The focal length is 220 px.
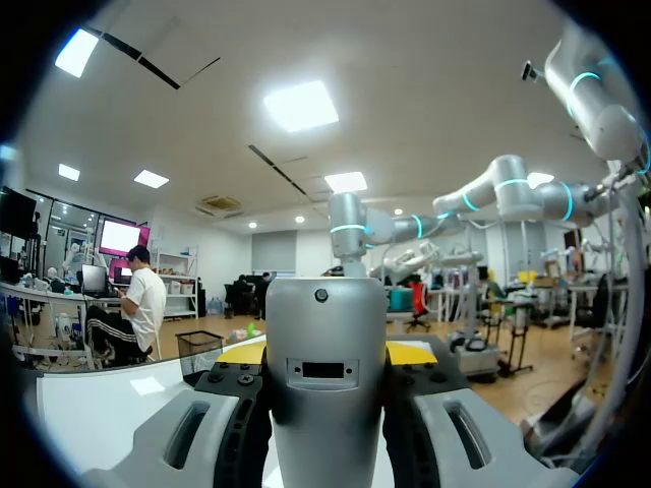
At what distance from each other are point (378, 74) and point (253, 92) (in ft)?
3.741

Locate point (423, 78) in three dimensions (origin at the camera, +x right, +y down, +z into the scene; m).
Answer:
(0.819, -1.528, 1.307)

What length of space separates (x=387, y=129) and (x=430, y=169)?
3.843 ft

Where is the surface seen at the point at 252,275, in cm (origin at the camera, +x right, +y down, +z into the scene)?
(-223.1, 66.9, 587.0)

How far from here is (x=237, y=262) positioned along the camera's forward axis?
229.32 inches

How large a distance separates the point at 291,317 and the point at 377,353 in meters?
0.036

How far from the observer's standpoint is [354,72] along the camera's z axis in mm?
1351

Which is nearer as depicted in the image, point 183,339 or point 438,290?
point 183,339

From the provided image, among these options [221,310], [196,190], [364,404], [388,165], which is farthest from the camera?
[221,310]

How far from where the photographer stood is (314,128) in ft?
7.022

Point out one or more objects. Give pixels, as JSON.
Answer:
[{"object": "probe", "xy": [326, 376]}]

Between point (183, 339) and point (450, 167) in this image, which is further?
point (450, 167)

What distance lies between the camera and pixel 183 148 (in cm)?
214.0

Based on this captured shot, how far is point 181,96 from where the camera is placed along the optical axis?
4.257 feet

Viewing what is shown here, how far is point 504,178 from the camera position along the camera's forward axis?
416 mm

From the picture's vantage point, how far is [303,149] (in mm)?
2554

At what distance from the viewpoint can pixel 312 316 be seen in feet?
0.242

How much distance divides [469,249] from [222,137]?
3032mm
